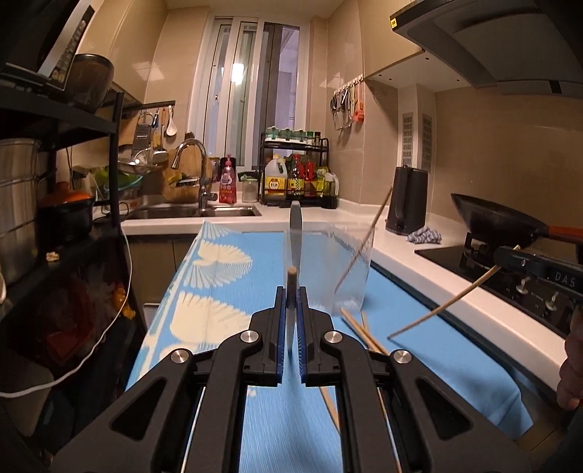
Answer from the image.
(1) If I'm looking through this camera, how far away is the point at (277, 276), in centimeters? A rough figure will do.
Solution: 50 centimeters
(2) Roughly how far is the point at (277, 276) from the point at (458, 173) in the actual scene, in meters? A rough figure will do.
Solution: 0.94 meters
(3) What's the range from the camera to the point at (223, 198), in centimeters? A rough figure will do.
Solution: 122 centimeters
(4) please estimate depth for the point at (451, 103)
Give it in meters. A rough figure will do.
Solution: 0.74 meters
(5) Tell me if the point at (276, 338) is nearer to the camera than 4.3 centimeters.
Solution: no
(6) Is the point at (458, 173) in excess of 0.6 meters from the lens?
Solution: yes
